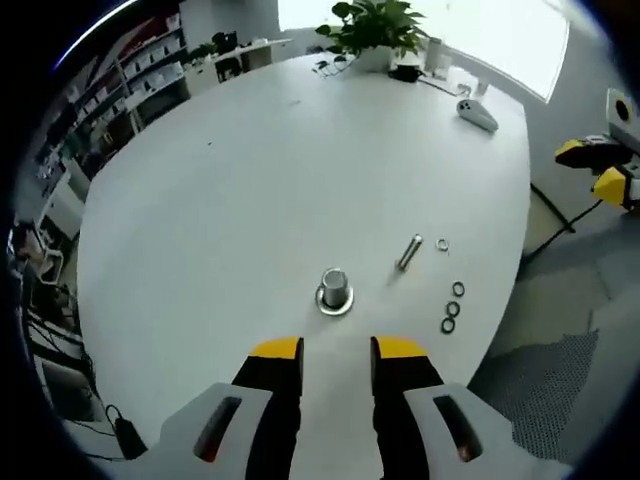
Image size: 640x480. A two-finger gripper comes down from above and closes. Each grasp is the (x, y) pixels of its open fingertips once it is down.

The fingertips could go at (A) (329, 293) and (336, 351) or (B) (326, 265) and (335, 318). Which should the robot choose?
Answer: B

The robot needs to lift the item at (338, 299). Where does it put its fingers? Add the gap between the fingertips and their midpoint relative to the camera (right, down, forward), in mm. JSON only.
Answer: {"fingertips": [[311, 292], [358, 289]], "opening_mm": 40, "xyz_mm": [1, 40, 178]}

